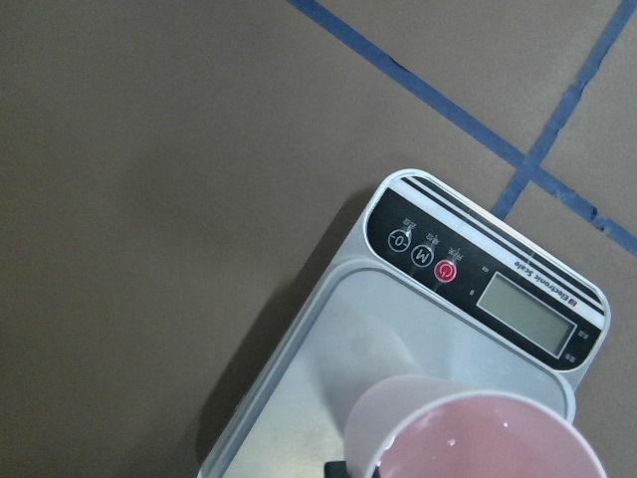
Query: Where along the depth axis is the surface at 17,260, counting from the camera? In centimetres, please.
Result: Approximately 23.7 cm.
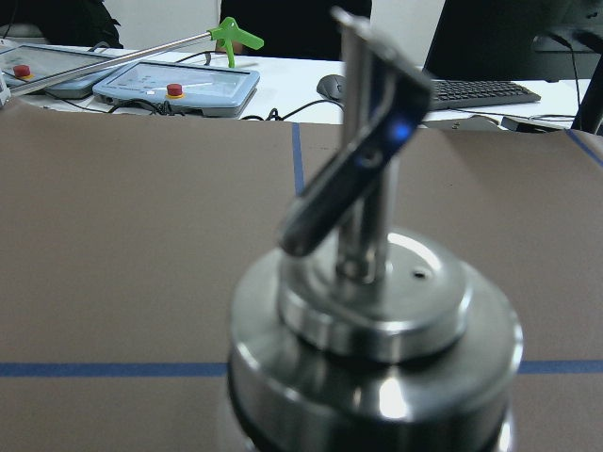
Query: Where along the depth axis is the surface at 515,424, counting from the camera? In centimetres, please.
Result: Approximately 26.3 cm.
